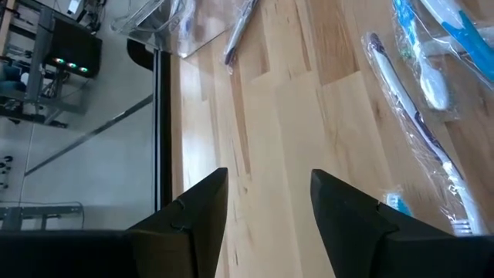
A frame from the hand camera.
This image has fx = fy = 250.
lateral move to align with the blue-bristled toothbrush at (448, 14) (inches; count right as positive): 5
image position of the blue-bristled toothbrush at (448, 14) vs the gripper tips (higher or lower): higher
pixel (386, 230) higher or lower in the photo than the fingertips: lower
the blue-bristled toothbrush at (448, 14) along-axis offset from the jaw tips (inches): 4
